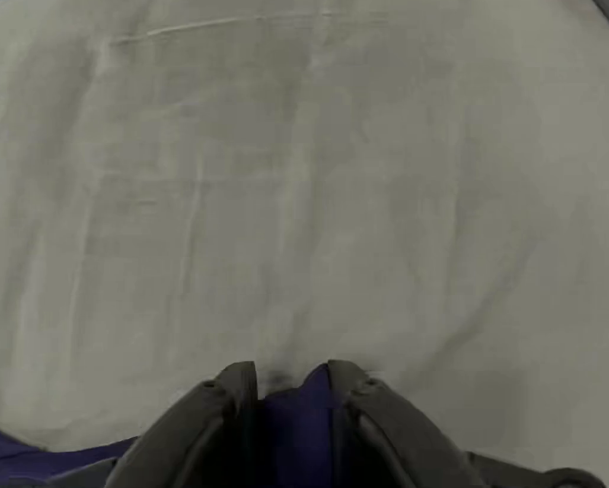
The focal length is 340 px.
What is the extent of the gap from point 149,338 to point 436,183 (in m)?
0.132

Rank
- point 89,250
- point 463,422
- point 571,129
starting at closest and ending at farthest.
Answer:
point 463,422, point 89,250, point 571,129

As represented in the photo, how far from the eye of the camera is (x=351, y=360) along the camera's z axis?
0.114m

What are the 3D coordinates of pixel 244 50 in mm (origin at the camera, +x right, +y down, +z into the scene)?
(-33, -105, 162)

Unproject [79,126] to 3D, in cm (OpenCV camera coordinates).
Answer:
(-12.2, -6.2, 14.8)

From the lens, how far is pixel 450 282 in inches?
4.81

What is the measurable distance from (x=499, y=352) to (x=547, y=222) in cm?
6.5

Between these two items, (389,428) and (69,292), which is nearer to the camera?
(389,428)

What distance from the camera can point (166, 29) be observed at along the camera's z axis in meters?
0.172

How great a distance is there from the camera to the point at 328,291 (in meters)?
0.122

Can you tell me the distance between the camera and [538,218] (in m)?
0.130

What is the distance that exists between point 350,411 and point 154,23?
0.236 metres

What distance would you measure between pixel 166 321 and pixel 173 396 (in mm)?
28

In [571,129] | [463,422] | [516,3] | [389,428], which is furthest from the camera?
[516,3]

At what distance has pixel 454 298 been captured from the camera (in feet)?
0.395

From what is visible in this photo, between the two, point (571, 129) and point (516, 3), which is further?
point (516, 3)

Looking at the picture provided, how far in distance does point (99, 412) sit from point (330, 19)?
0.230m

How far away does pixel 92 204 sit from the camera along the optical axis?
0.438 feet

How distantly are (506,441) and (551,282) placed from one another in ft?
0.225

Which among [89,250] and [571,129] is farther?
[571,129]

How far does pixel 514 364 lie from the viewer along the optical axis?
11.2cm

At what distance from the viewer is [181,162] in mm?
139

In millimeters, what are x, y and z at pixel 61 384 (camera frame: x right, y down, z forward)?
(-99, 60, 108)
